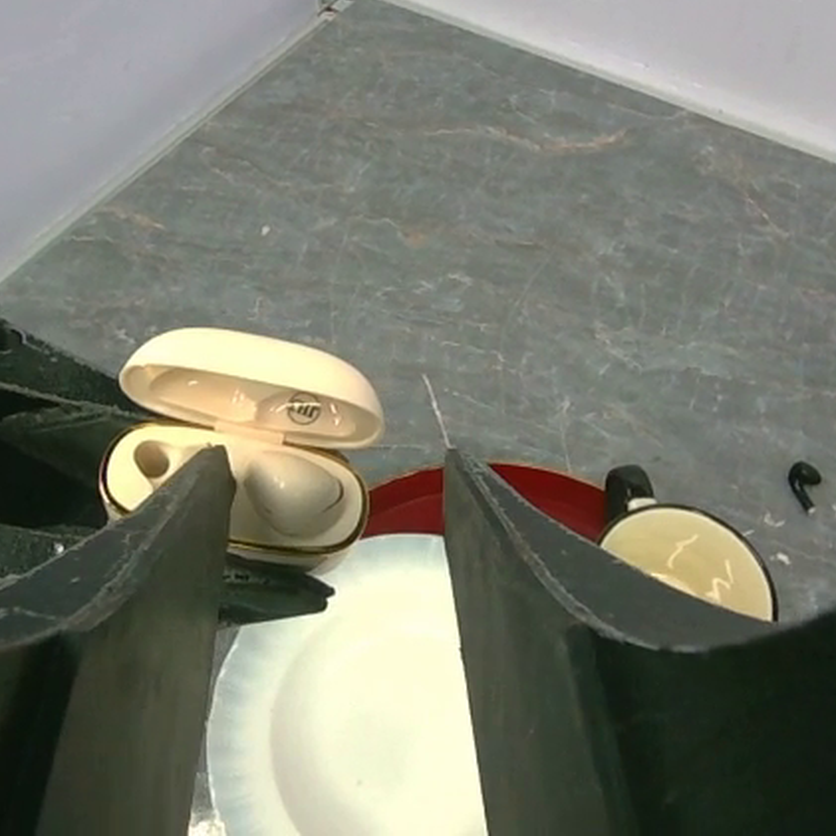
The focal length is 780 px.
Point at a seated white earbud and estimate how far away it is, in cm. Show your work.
Location: (290, 489)
Opposite edges: (246, 472), (337, 517)
Apparent size = sqrt((337 - 246)^2 + (517 - 472)^2) = 102 px
Actual size: about 2.0 cm
Distance from the camera = focal length * actual size / apparent size = 780 * 2.0 / 102 = 15.3 cm
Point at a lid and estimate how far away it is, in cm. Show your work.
Location: (233, 380)
Opposite edges: (128, 361), (380, 409)
Apparent size = sqrt((380 - 128)^2 + (409 - 361)^2) = 257 px
Actual size: about 5.0 cm
Distance from the camera = focal length * actual size / apparent size = 780 * 5.0 / 257 = 15.2 cm
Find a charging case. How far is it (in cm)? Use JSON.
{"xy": [280, 404], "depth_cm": 15.9}
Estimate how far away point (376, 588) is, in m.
0.448
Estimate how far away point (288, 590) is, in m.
0.155
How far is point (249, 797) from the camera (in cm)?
38.9
